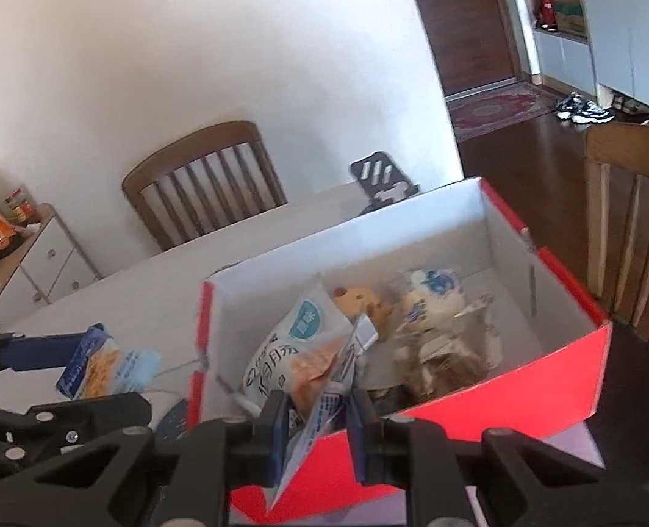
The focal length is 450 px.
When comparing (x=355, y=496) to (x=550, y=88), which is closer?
(x=355, y=496)

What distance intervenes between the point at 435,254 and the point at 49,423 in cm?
38.0

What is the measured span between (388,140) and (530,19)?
6.551 ft

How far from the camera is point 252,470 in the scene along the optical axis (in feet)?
0.30

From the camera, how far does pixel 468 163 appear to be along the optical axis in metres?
2.19

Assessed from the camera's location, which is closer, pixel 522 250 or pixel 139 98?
pixel 522 250

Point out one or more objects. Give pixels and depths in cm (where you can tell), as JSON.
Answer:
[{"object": "box", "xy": [512, 395], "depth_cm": 25.0}, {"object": "white chicken snack pouch", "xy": [299, 353]}, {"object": "biscuit packet", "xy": [110, 365], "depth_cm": 18.4}]

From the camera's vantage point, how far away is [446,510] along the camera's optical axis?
0.06m

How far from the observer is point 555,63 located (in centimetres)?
245.5

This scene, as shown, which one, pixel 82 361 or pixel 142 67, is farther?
pixel 142 67

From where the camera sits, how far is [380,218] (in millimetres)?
418

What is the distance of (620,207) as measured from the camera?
1.57 metres

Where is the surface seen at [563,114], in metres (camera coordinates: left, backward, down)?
(-1.344, -2.224, -0.858)

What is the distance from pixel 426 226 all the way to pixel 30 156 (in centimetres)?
134.8

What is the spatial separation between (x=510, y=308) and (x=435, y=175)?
1.13m

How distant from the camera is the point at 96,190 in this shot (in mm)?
1332

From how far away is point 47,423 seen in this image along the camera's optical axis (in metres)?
0.13

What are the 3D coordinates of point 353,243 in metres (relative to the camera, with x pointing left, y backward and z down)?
(-0.027, -0.430, -0.019)
